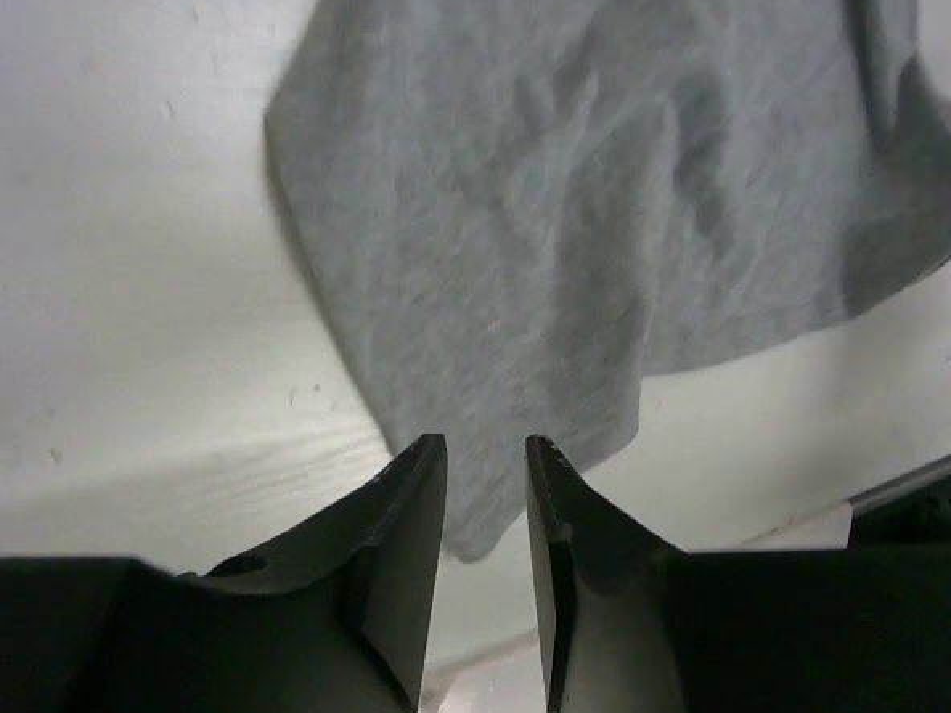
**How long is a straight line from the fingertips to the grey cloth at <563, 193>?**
5 inches

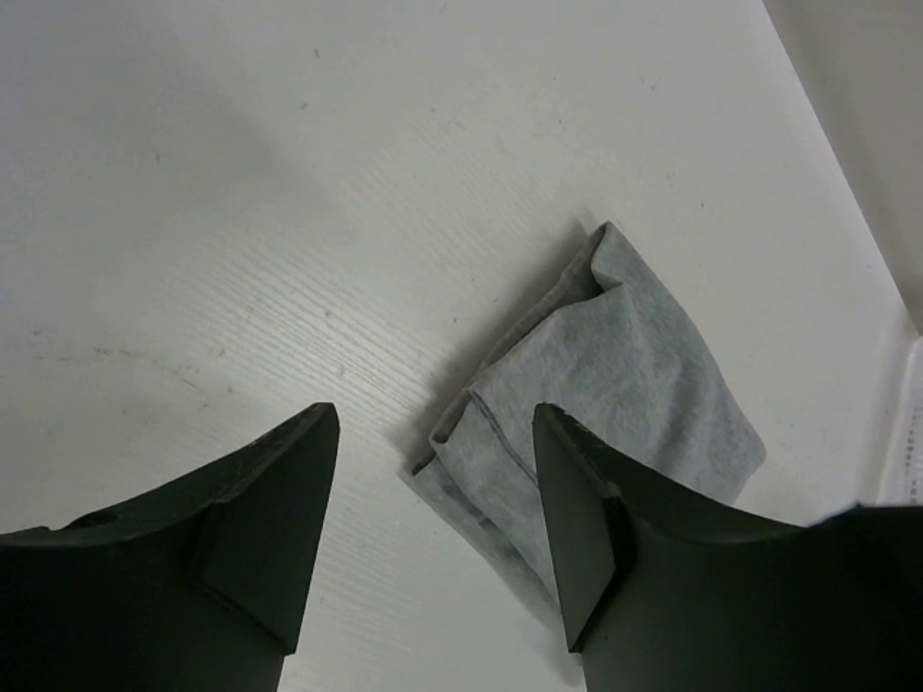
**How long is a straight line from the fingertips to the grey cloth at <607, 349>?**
7 inches

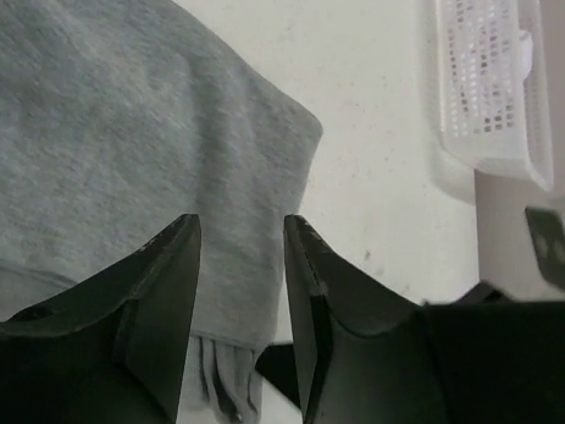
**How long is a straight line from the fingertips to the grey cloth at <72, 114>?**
3 inches

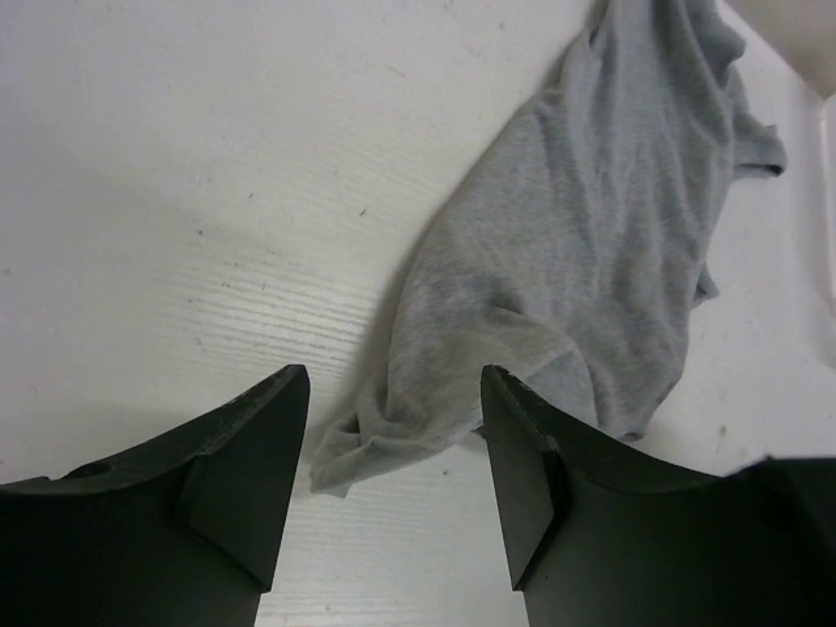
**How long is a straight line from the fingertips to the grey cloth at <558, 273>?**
8 inches

